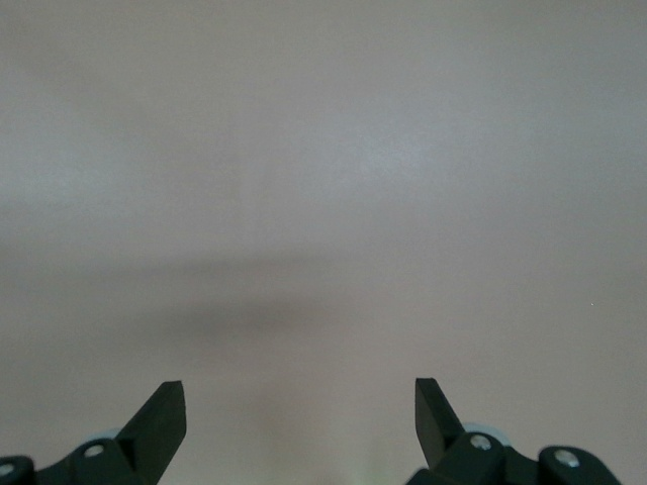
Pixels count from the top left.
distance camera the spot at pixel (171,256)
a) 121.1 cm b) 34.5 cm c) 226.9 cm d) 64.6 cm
d
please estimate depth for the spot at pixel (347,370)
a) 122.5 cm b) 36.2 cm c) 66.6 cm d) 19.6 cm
c
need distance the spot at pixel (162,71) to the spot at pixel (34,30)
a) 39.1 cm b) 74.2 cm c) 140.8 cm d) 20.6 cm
d
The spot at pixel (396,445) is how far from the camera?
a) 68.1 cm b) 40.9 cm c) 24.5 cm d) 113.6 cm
a
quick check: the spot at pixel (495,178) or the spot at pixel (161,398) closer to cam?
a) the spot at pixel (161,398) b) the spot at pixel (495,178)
a
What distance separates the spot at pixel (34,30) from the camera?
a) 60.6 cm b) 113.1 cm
a
